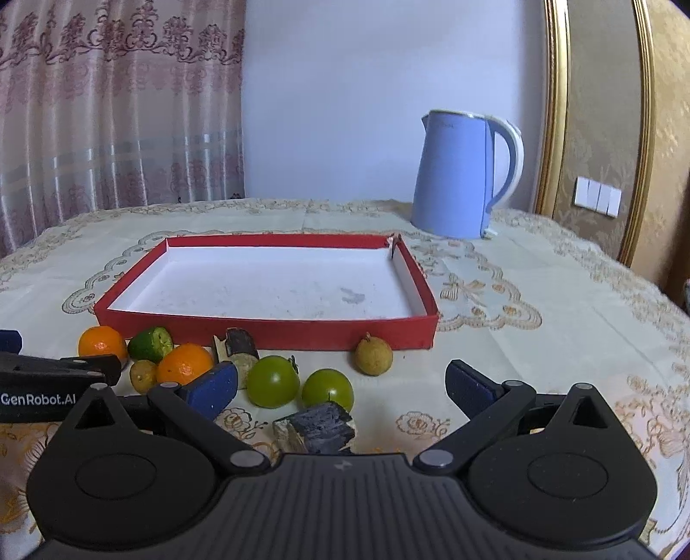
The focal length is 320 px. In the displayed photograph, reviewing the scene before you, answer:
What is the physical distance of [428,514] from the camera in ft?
0.135

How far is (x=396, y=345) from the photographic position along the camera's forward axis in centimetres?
26.3

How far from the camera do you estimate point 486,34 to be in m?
0.762

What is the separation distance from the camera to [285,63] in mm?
1080

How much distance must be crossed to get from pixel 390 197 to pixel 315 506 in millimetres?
1231

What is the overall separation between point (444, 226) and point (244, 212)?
390 mm

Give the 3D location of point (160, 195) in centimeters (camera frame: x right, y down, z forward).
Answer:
(-67.6, -33.6, 101.3)

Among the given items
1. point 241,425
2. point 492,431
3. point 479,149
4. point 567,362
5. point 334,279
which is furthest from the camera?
point 479,149

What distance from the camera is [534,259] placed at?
0.481 m

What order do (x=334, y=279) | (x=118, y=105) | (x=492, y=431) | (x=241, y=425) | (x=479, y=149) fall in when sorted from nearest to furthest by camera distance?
(x=492, y=431)
(x=241, y=425)
(x=334, y=279)
(x=479, y=149)
(x=118, y=105)

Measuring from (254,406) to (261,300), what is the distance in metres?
0.142

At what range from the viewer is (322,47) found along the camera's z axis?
1.002 metres

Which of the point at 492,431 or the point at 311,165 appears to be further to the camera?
the point at 311,165

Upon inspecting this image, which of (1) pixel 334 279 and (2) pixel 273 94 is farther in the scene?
(2) pixel 273 94

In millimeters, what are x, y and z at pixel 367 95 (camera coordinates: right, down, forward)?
(87, -711, 1045)

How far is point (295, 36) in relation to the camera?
1010 mm

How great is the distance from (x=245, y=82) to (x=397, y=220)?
1.098m

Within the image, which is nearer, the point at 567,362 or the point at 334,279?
the point at 567,362

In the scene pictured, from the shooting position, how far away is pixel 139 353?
0.700ft

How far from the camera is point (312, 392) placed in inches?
7.42

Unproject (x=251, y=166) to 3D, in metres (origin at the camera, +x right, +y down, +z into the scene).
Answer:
(-0.420, -0.548, 1.350)

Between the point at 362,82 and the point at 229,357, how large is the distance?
1161 millimetres

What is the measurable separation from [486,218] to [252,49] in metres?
1.251
